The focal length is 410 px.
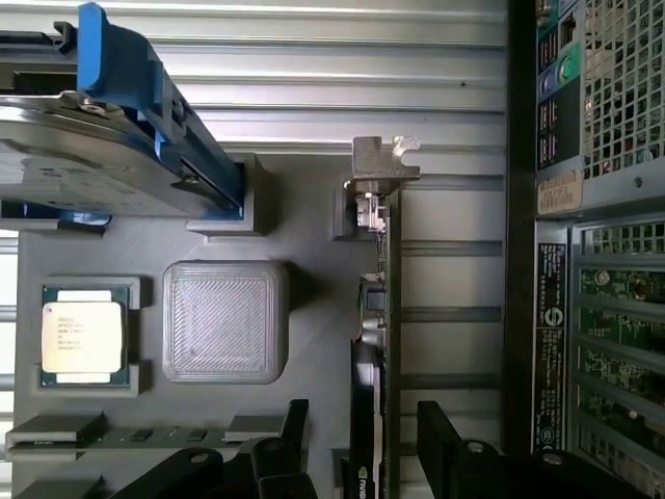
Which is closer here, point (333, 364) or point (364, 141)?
point (364, 141)

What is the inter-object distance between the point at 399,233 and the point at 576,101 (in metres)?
0.108

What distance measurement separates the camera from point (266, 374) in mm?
94

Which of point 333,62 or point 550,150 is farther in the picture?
point 333,62

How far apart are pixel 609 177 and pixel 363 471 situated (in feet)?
0.511

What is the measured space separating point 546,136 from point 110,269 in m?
0.251

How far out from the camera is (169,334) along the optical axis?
9.3 centimetres

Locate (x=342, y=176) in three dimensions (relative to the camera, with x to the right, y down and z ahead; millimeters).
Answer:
(6, -45, 237)

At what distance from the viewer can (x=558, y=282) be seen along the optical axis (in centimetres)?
22.4

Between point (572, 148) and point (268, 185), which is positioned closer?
point (572, 148)

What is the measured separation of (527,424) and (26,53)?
0.260m

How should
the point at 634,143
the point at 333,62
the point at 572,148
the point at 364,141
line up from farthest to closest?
the point at 333,62 → the point at 572,148 → the point at 634,143 → the point at 364,141

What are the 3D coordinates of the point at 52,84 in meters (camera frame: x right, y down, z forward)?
(-0.057, -0.035, 0.083)

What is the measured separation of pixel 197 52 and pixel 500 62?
182mm

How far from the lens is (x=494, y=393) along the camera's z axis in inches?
9.51

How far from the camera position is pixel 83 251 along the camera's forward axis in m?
0.230

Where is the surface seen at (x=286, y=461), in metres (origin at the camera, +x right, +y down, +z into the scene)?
(-0.011, 0.049, 0.096)

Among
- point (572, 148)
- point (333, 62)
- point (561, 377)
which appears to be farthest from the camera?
point (333, 62)

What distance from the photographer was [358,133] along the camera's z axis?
24.4 centimetres

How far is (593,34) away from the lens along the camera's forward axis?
0.589ft

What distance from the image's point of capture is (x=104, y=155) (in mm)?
111

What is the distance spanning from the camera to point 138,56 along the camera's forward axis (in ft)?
0.272

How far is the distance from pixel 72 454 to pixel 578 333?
0.882 ft
